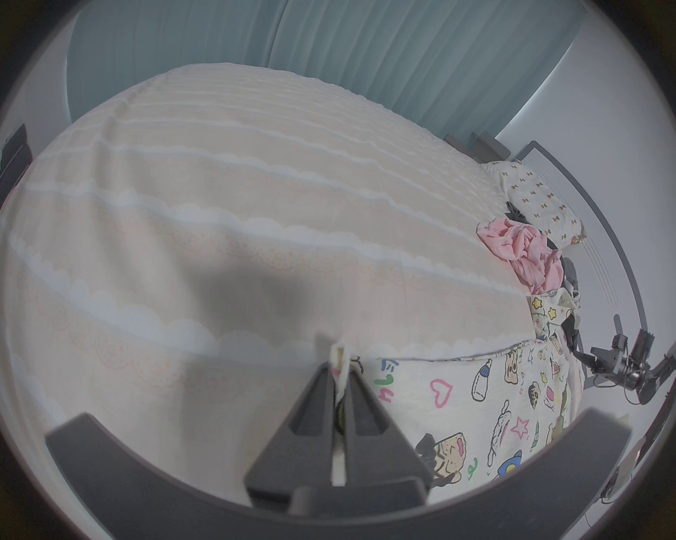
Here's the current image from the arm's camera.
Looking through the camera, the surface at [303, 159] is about 17.3 centimetres away.
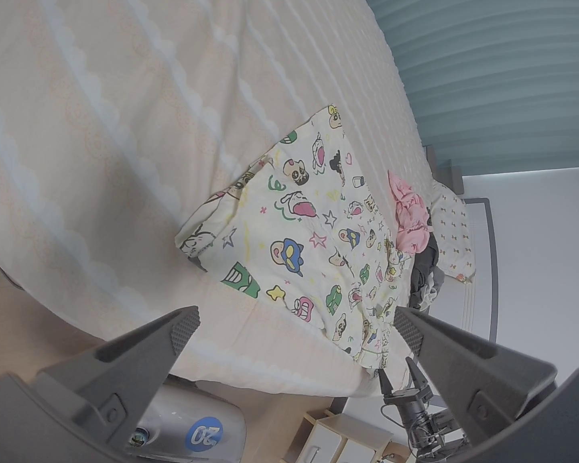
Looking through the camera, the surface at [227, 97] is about 18.2 centimetres away.
